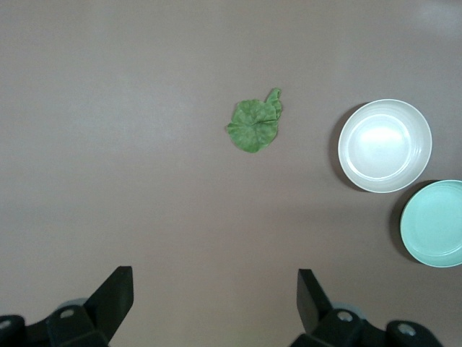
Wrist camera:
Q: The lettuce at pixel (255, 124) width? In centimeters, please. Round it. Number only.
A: 12
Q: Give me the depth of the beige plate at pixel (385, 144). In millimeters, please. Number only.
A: 603
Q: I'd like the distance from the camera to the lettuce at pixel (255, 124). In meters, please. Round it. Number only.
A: 0.61
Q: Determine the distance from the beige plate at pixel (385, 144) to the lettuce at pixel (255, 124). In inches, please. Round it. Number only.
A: 11
